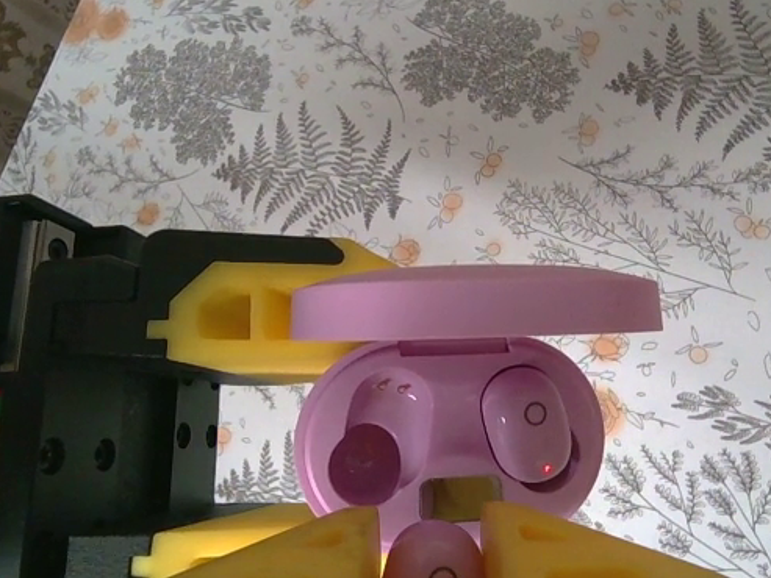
| object length the pink earbud at [523, 410] | 2.1 cm. |
| camera range to the pink charging case | 8.4 cm. |
| camera range to the lid | 8.3 cm. |
